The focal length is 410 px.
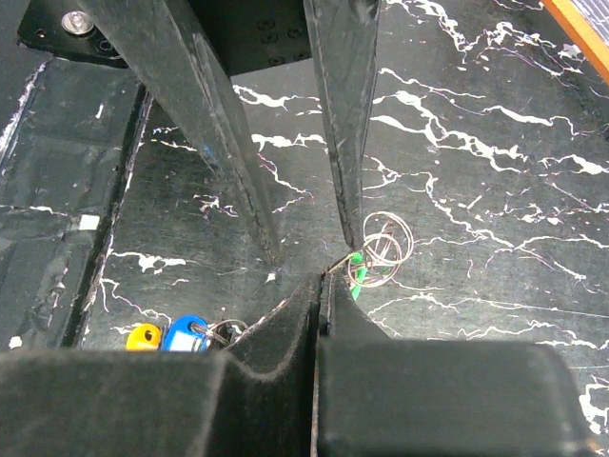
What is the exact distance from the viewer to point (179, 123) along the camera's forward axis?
0.116 metres

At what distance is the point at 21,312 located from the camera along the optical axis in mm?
241

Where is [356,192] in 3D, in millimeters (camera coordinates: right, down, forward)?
(17, -11, 130)

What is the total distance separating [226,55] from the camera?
0.154m

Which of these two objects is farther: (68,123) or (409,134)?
(409,134)

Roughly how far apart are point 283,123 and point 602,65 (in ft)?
0.924

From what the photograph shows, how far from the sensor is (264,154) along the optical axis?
28.9 centimetres

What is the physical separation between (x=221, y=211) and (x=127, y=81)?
0.385 ft

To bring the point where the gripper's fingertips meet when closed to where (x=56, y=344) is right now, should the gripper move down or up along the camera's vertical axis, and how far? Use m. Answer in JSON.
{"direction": "down", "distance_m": 0.044}

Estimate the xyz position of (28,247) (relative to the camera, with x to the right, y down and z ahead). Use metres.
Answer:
(-0.159, 0.011, 0.253)

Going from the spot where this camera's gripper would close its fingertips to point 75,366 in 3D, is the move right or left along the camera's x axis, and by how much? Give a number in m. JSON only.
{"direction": "left", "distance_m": 0.025}

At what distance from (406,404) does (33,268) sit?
0.273 m

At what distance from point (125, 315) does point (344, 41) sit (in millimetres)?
203

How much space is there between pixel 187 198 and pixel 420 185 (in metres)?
0.161

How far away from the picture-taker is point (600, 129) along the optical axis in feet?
1.106

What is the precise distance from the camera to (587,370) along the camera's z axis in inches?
10.32

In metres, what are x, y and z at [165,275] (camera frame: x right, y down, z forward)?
(-0.082, 0.028, 0.254)

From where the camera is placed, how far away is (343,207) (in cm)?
13.3

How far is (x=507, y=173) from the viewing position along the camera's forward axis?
0.309 m

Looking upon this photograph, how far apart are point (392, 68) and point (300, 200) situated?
14.2 centimetres

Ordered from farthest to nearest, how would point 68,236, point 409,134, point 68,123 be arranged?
point 409,134 → point 68,123 → point 68,236

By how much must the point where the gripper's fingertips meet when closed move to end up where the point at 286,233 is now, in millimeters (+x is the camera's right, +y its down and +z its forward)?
(-18, -16, 122)

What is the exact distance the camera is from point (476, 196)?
0.298 m

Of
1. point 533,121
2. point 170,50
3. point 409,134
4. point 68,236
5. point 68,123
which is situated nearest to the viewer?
point 170,50

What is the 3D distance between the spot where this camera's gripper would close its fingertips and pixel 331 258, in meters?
0.121

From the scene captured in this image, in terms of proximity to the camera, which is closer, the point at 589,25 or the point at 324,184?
the point at 324,184

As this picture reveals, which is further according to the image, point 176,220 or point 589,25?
point 589,25
